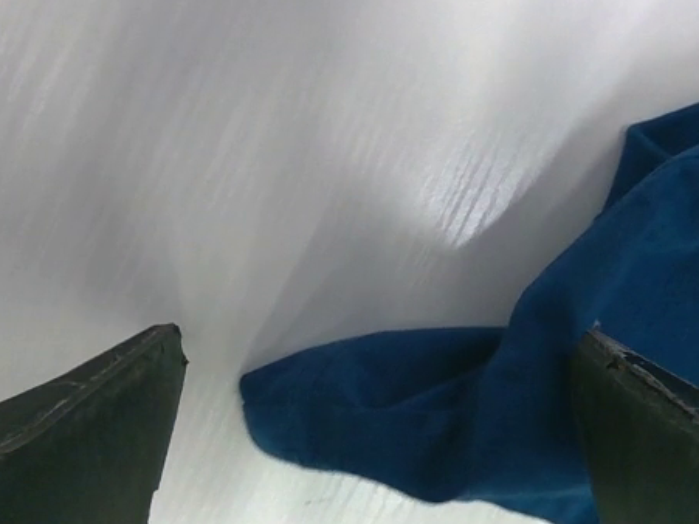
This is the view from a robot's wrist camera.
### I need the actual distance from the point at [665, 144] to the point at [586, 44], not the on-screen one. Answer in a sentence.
In the real scene, the point at [665, 144] and the point at [586, 44] are separated by 0.032 metres, point to point.

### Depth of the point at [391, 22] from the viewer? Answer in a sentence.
The camera is separated from the point at [391, 22] by 0.147 metres.

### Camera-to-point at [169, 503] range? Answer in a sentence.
The distance between the lens and the point at [169, 503] is 0.165 metres.

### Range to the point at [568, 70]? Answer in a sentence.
The camera depth at the point at [568, 70] is 0.157 metres.

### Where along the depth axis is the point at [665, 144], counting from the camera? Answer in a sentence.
The distance from the camera to the point at [665, 144] is 0.162 metres.

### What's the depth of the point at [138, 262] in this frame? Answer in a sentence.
The estimated depth of the point at [138, 262] from the camera is 0.149 metres.

